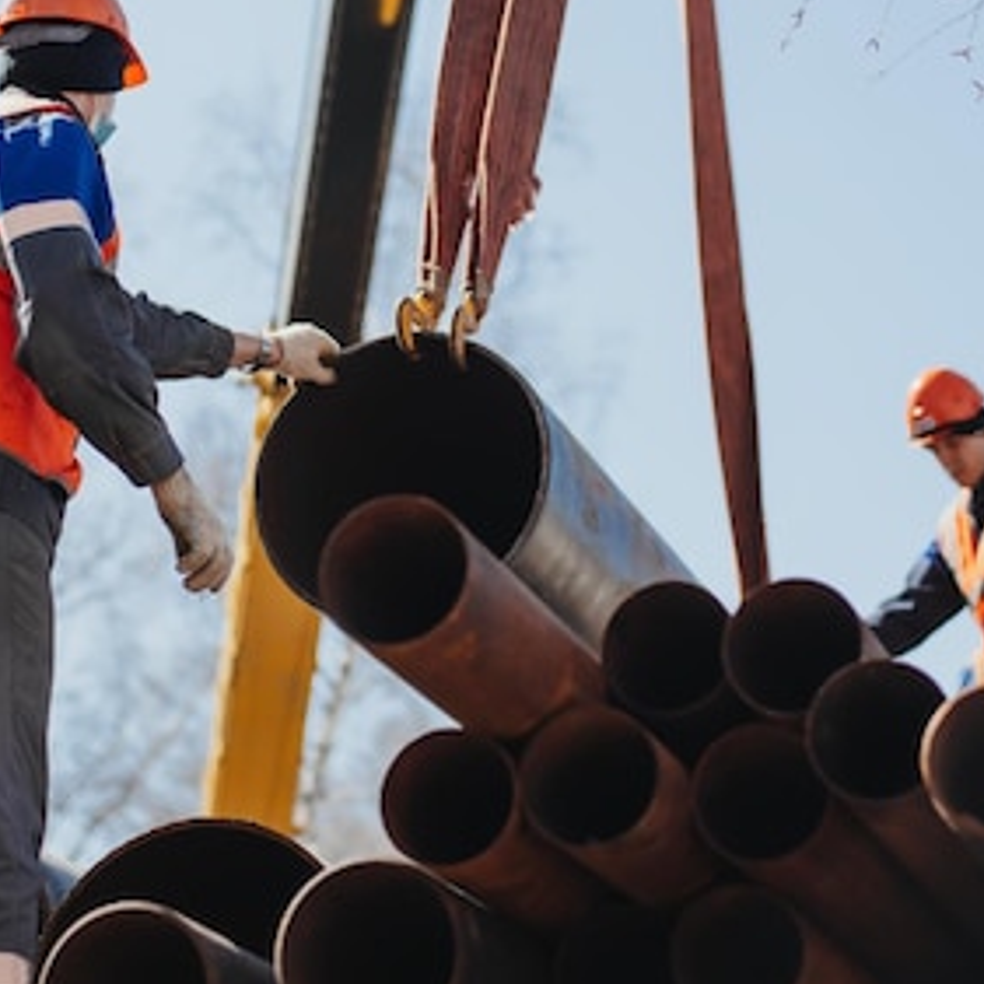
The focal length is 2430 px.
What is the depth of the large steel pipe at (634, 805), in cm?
312.5
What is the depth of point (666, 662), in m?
3.300
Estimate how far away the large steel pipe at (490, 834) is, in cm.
317.8
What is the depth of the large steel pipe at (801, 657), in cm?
323.6
